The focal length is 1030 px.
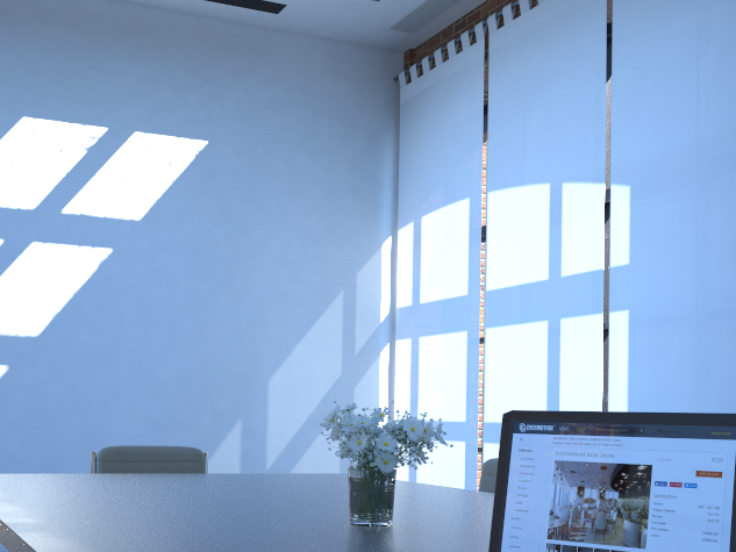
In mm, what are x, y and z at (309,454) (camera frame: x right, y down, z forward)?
(-439, 1352, 7694)

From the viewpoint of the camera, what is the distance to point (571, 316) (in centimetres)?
605

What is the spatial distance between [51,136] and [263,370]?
7.29 ft

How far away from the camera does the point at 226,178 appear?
7666 millimetres

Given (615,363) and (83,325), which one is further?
(83,325)

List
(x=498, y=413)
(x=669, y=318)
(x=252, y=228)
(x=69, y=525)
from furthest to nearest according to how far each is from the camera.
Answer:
(x=252, y=228) → (x=498, y=413) → (x=669, y=318) → (x=69, y=525)

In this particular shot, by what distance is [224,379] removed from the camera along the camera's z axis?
7475 mm

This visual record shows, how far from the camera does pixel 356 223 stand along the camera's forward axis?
8092mm

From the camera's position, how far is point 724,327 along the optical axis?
4975 millimetres

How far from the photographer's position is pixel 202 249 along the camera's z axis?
296 inches

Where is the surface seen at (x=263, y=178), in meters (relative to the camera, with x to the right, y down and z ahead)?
(-0.79, -0.73, 7.79)

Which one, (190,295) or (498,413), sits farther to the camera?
(190,295)

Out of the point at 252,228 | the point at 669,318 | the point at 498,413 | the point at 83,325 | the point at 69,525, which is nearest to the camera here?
the point at 69,525

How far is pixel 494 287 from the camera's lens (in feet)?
22.3

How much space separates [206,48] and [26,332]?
8.13 ft

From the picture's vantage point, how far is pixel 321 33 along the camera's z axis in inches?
317

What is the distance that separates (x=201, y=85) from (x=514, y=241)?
2651mm

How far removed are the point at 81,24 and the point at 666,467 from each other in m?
6.66

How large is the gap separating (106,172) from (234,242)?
3.41ft

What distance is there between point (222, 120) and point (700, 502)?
6634 millimetres

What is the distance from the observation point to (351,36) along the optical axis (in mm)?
8124

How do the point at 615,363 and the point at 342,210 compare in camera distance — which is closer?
the point at 615,363

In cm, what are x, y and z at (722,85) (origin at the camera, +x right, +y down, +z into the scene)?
(171, -91, 516)
